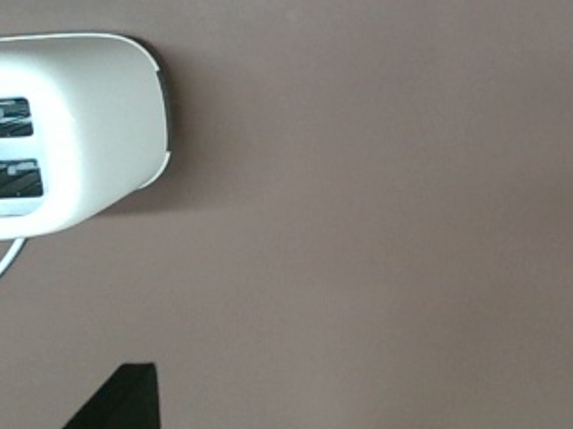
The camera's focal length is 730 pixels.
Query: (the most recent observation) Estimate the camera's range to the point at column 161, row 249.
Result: 69.3 cm.
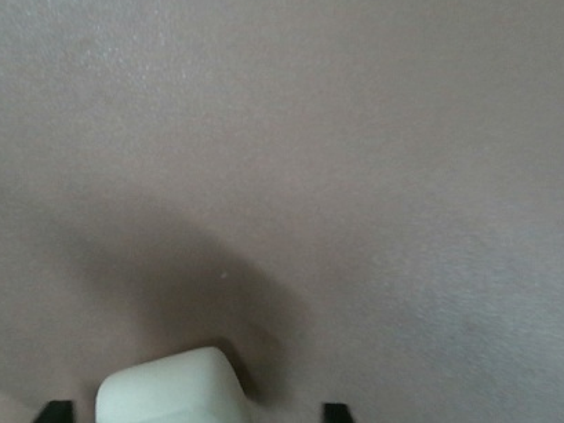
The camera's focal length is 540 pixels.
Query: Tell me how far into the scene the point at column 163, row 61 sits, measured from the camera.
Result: I'd say 15.1 cm.
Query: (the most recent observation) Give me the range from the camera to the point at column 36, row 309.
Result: 15.4 cm or so.
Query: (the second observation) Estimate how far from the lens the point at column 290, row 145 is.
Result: Approximately 15.8 cm.
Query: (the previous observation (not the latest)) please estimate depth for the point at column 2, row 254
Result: It's roughly 72.7 cm from the lens.
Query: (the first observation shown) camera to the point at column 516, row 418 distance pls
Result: Around 67.1 cm.
